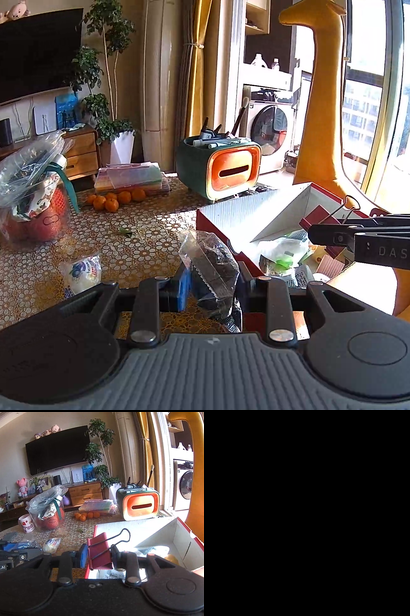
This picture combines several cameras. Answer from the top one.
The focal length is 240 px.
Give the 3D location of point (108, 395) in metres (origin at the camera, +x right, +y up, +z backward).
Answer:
(-0.022, -0.041, -0.036)

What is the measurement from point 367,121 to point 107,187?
2.795m

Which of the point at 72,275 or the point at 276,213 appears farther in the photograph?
the point at 276,213

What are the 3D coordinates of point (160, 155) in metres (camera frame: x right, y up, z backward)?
(-0.356, 0.393, -1.836)

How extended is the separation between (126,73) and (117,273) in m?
1.752

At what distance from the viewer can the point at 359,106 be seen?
7.130 ft

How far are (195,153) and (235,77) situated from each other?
1.355m

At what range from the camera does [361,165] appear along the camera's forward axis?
215.4cm

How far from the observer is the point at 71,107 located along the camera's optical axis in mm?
1587

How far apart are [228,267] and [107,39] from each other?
1913 millimetres

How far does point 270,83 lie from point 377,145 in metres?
1.282

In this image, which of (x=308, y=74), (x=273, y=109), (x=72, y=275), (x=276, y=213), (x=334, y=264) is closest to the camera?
(x=72, y=275)

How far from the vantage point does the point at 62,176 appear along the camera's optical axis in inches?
15.73

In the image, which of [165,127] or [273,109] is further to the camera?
[273,109]

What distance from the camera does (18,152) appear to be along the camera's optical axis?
0.374 meters

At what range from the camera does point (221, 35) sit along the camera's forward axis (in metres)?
1.388

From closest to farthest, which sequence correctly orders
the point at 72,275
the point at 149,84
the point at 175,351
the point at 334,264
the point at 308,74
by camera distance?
the point at 175,351 < the point at 72,275 < the point at 334,264 < the point at 149,84 < the point at 308,74

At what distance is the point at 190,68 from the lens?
1.483 meters

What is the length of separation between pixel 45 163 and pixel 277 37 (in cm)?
246.6

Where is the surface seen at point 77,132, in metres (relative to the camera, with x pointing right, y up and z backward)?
(-0.930, 0.536, -1.494)

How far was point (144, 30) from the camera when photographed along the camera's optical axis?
4.571 feet

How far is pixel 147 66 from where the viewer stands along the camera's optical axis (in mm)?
1531

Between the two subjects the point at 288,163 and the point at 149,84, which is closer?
the point at 149,84
